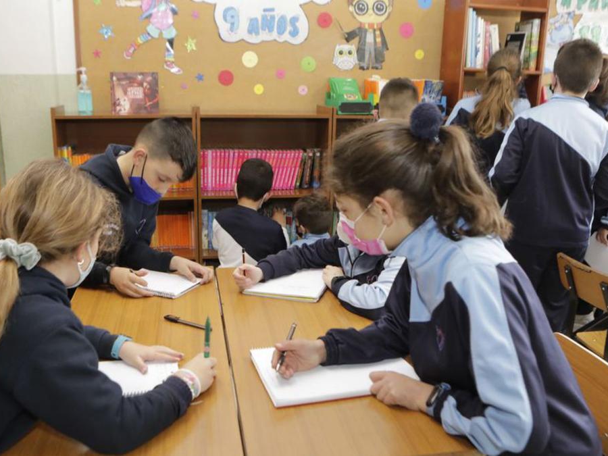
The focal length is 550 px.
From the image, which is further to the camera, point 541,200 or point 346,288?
point 541,200

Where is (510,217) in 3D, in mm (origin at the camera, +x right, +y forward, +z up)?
(1056, 2865, 55)

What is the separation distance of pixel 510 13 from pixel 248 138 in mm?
2063

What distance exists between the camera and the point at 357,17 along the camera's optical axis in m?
3.81

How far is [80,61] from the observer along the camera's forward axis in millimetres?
3455

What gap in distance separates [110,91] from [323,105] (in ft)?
4.72

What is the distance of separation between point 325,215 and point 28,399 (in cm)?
192

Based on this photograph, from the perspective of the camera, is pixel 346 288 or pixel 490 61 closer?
pixel 346 288

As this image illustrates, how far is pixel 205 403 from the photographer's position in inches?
48.5

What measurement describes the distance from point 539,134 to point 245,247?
4.99ft

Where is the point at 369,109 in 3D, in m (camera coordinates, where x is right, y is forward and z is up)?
(0.43, 3.67, 0.79)

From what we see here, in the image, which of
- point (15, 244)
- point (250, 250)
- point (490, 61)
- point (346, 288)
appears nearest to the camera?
point (15, 244)

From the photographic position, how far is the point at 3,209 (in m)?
1.13

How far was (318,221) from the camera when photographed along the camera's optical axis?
108 inches

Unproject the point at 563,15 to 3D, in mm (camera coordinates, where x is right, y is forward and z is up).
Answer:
(1954, 4227, 1603)

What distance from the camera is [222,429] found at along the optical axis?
3.75ft

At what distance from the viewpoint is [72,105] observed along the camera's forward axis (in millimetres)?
3525

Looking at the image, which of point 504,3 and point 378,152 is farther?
point 504,3

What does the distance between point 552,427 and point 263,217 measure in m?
1.80

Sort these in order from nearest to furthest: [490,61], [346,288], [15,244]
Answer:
[15,244] < [346,288] < [490,61]

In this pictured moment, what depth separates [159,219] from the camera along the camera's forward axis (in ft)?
11.9

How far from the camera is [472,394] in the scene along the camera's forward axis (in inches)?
46.7

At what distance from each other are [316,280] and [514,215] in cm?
136
